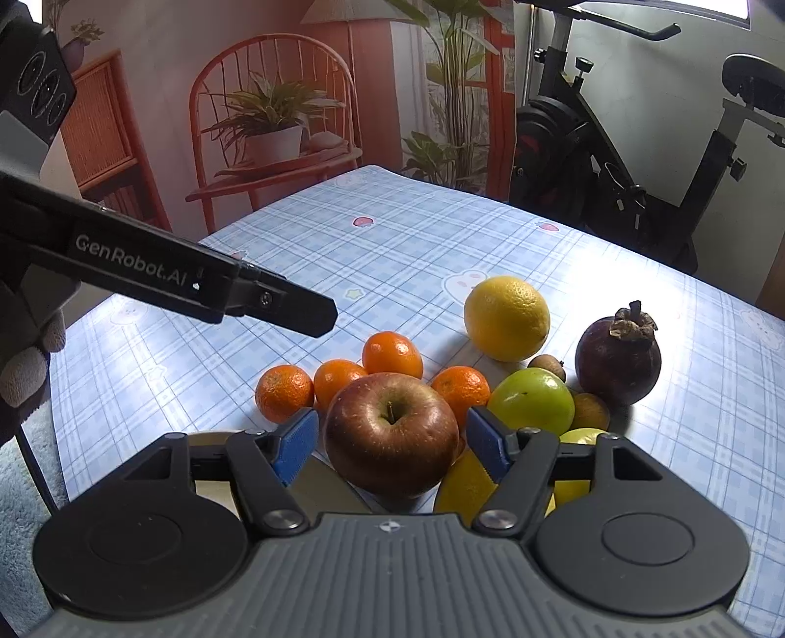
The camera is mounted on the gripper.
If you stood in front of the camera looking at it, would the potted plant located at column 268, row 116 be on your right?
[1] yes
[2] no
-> [1] yes
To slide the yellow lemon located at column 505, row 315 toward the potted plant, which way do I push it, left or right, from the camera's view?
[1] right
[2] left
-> [2] left
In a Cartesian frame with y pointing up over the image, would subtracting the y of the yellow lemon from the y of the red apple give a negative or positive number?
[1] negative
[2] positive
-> [1] negative
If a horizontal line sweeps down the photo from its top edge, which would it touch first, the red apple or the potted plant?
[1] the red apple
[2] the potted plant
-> [2] the potted plant
